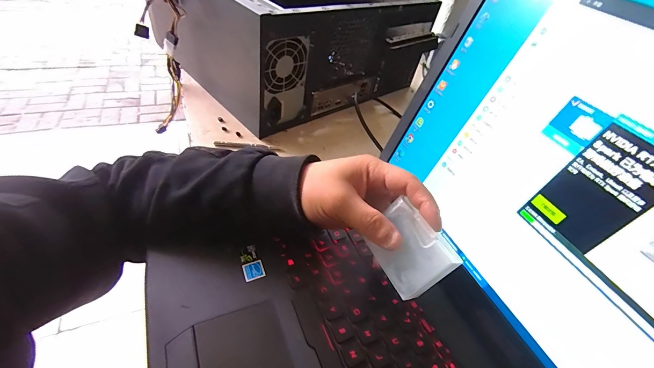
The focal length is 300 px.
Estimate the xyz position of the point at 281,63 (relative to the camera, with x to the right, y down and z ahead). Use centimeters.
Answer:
(-6.2, -16.5, 41.0)

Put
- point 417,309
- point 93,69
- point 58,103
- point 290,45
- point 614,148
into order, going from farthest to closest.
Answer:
point 93,69, point 58,103, point 290,45, point 417,309, point 614,148

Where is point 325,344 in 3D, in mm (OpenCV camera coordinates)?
(-1, 130, 244)

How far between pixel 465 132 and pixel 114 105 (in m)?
1.973

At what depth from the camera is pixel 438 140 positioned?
0.285 metres

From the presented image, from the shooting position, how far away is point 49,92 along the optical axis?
1.562m

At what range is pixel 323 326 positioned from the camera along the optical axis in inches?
9.98

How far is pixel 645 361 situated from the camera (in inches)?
6.81

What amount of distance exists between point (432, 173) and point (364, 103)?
33.1cm

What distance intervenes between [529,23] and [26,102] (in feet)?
6.866

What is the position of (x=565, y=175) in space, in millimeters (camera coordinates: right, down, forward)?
(159, -6, 201)

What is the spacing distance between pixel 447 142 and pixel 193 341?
0.273 meters

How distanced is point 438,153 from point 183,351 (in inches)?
10.76

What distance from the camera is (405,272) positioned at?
22.9 cm

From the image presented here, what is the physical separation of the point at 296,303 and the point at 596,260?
8.57 inches

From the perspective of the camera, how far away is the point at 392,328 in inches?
10.15

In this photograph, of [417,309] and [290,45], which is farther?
[290,45]

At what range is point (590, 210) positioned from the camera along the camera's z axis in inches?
7.51

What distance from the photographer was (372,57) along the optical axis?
52.4cm

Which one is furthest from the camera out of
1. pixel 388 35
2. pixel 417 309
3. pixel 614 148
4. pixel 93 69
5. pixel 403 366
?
pixel 93 69

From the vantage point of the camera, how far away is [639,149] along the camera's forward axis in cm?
17.1

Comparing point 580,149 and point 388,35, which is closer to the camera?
point 580,149
